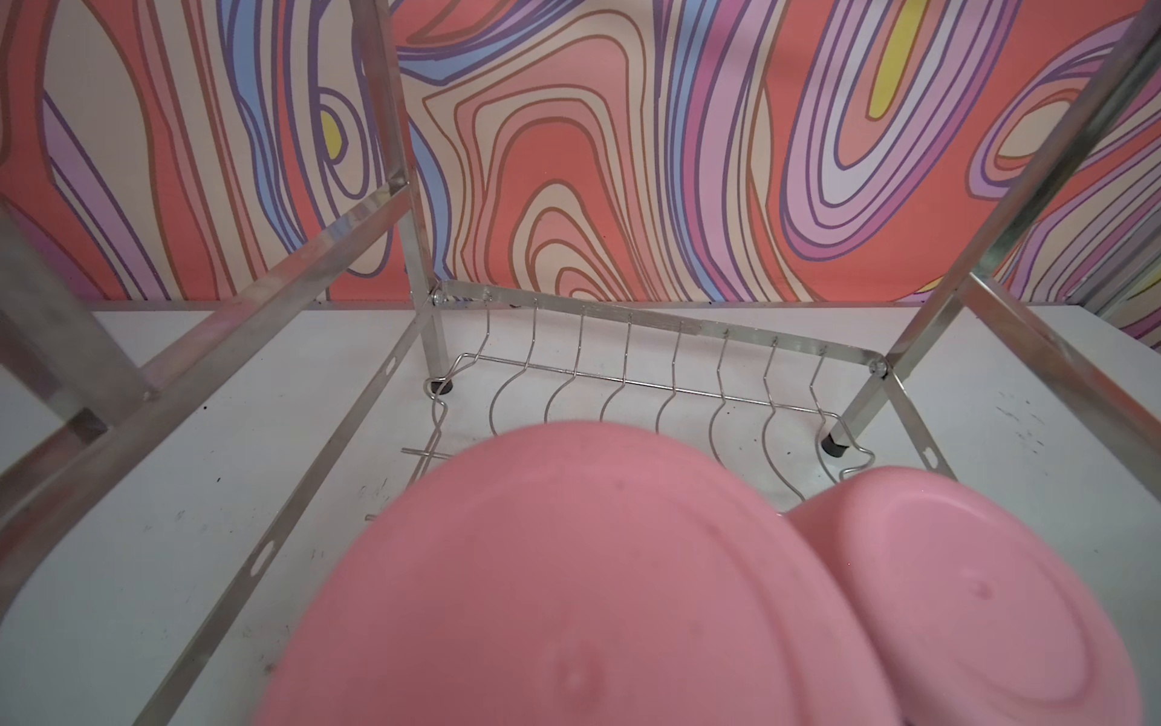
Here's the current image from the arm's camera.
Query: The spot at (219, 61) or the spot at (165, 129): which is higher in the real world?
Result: The spot at (219, 61).
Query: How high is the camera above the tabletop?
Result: Roughly 242 mm.
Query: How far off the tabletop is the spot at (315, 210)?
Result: Roughly 68 mm.
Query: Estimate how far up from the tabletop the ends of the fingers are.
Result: Roughly 141 mm.
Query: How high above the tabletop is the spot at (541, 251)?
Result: Roughly 36 mm.
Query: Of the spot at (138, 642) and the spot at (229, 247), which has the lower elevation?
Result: The spot at (138, 642).
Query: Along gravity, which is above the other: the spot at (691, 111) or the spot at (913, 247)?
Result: The spot at (691, 111).
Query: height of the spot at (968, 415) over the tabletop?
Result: Roughly 0 mm.
